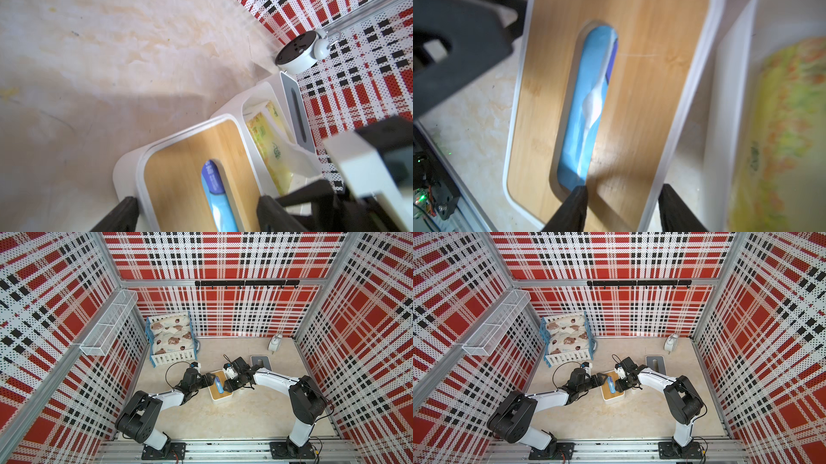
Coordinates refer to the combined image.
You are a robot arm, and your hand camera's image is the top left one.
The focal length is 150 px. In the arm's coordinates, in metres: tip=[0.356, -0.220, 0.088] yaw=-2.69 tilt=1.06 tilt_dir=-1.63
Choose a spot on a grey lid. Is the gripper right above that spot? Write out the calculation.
Grey lid: pixel (292, 107)
Spot straight below the gripper: (181, 203)
Offset right in the picture ≈ 0.275 m
Offset up in the picture ≈ 0.156 m
Picture right, in the arm's axes = (cos(yaw), sin(yaw)) = (cos(-2.69), sin(-2.69)) = (-0.900, -0.436)
Picture up, in the arm's axes = (-sin(yaw), cos(yaw)) = (0.436, -0.900)
Move = offset right × picture right + offset up × picture up = 0.275 × (-0.900, -0.436) + 0.156 × (0.436, -0.900) = (-0.179, -0.260) m
Target = tip + move = (0.356, -0.220) + (-0.179, -0.260) = (0.177, -0.480) m
Length of the move = √((-0.179)² + (-0.260)²) = 0.316 m
Lined up (within 0.02 m)? 0.316 ≥ 0.02, so no
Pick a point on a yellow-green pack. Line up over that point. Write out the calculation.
Yellow-green pack: pixel (269, 144)
Spot straight below the gripper: (181, 203)
Offset right in the picture ≈ 0.149 m
Offset up in the picture ≈ 0.061 m
Picture right, in the arm's axes = (cos(yaw), sin(yaw)) = (cos(-2.69), sin(-2.69)) = (-0.900, -0.436)
Picture up, in the arm's axes = (-sin(yaw), cos(yaw)) = (0.436, -0.900)
Move = offset right × picture right + offset up × picture up = 0.149 × (-0.900, -0.436) + 0.061 × (0.436, -0.900) = (-0.108, -0.120) m
Target = tip + move = (0.356, -0.220) + (-0.108, -0.120) = (0.248, -0.340) m
Length of the move = √((-0.108)² + (-0.120)²) = 0.161 m
Lined up before moving (within 0.02 m)? 0.161 ≥ 0.02, so no
